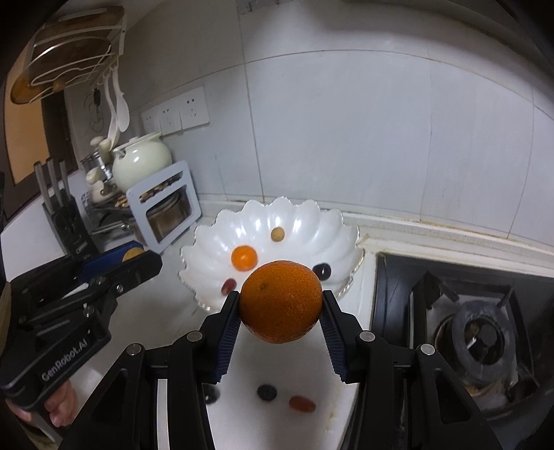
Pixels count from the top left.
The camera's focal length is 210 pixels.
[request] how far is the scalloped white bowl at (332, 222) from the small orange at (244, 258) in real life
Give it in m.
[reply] 0.169 m
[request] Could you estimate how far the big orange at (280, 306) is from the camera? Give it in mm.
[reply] Close to 96 mm.
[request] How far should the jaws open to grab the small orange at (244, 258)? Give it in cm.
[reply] Something like 4.6 cm.
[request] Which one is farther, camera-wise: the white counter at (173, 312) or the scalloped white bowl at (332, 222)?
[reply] That would be the scalloped white bowl.
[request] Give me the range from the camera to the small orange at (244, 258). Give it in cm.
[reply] Approximately 34.4 cm.
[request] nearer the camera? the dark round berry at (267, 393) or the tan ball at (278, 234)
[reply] The dark round berry sits closer.
